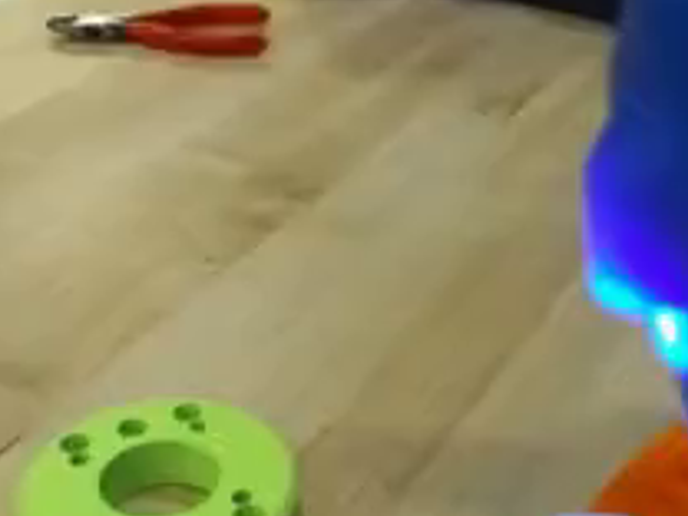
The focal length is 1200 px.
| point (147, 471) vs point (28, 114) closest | point (147, 471) |
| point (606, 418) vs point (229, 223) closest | point (606, 418) |
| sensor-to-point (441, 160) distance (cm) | 64.1 |
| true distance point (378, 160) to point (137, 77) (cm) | 17.0 |
